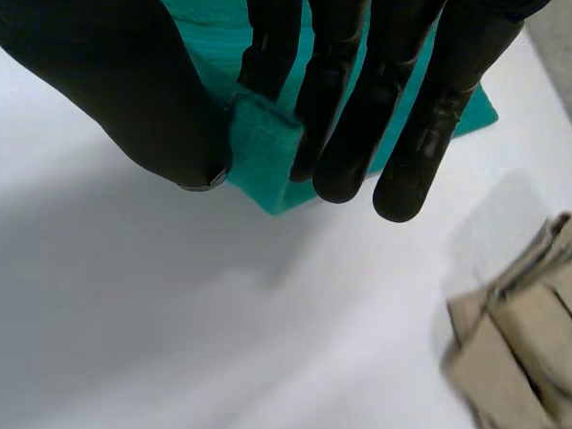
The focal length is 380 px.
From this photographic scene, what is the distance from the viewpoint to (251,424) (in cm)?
17.3

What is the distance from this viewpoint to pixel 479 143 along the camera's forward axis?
362 millimetres

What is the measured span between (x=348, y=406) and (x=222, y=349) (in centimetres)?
8.0

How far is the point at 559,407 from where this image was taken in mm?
229

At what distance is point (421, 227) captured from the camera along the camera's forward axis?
0.910ft

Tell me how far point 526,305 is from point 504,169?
0.179m

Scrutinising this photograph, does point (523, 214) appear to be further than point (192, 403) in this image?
Yes

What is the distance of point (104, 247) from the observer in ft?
0.527

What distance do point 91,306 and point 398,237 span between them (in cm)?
19.2

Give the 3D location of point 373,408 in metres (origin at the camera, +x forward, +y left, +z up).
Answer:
(0.212, -0.049, -0.109)

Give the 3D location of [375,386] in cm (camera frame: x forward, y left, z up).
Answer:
(21.6, -5.1, -9.8)

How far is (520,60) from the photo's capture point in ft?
1.634

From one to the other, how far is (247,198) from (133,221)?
0.061m

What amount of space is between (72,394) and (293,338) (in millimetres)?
102

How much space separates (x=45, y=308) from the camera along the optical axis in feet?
0.470

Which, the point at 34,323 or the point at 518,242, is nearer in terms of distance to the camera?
the point at 34,323

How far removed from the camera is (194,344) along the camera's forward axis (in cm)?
17.0

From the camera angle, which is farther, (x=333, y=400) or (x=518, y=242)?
(x=518, y=242)

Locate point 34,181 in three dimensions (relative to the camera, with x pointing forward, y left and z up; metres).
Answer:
(0.153, 0.104, 0.014)

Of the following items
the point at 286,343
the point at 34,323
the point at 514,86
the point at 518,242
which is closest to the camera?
the point at 34,323

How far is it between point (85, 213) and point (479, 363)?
239mm

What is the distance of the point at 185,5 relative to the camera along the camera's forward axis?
221 millimetres

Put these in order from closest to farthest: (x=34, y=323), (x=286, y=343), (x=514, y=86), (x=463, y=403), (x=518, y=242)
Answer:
(x=34, y=323), (x=286, y=343), (x=463, y=403), (x=518, y=242), (x=514, y=86)
